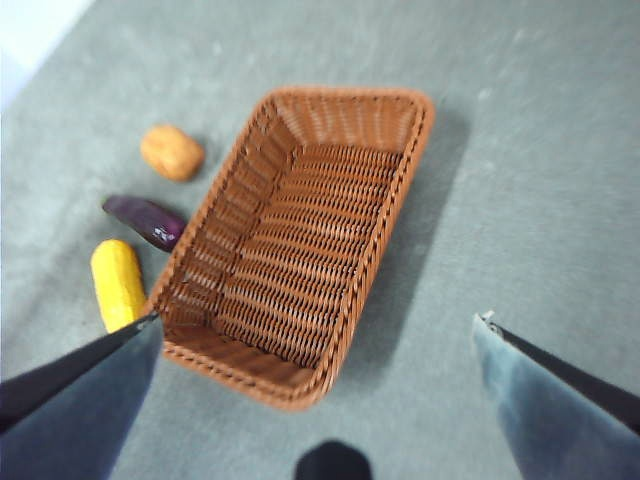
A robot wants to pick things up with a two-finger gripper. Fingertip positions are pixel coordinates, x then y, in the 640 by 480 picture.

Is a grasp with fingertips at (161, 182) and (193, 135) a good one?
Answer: Yes

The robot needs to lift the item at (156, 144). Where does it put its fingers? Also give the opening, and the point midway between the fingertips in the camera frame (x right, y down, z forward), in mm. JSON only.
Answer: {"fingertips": [[155, 182], [196, 134]], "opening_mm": 76, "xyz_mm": [-183, -97, 544]}

